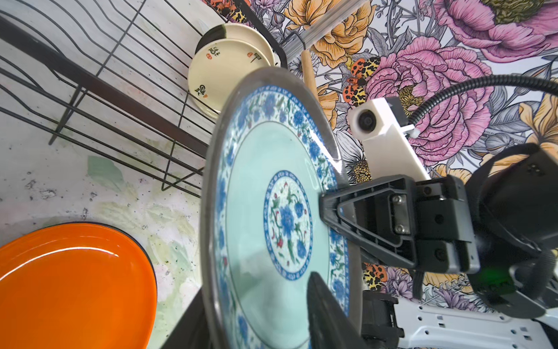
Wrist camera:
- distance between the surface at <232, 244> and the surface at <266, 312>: 1.3 inches.
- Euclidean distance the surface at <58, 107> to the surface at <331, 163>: 12.1 inches.
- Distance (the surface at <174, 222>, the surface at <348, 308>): 9.8 inches.
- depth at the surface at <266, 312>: 3.7 inches.
